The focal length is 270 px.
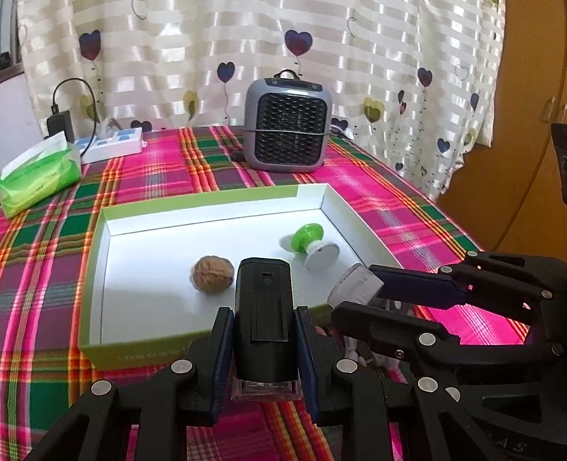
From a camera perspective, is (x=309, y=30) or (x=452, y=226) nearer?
(x=452, y=226)

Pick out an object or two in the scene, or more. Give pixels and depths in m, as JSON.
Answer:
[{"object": "walnut", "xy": [212, 273], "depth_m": 0.188}, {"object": "green-edged box", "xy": [132, 354], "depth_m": 0.126}]

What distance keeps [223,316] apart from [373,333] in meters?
0.063

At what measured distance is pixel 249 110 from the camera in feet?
1.075

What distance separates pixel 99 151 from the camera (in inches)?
13.86

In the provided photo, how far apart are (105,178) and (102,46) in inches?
10.91

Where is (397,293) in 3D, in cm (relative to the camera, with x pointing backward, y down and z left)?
(-13.4, 3.3, -6.2)

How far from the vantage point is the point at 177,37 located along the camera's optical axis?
15.54 inches

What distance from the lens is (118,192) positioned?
0.292m

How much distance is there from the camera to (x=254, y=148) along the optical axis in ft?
1.144

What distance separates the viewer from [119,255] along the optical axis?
21.2 cm

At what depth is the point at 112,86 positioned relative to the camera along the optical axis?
0.382 meters

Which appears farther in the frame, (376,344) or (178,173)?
(178,173)

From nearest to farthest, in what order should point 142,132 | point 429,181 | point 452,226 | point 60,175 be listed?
point 60,175 → point 452,226 → point 142,132 → point 429,181

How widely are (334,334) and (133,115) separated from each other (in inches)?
20.51

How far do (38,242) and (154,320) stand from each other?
0.185m

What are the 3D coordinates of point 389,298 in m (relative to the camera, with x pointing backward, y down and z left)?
(-0.138, 0.037, -0.060)

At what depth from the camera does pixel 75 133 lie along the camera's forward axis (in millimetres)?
393
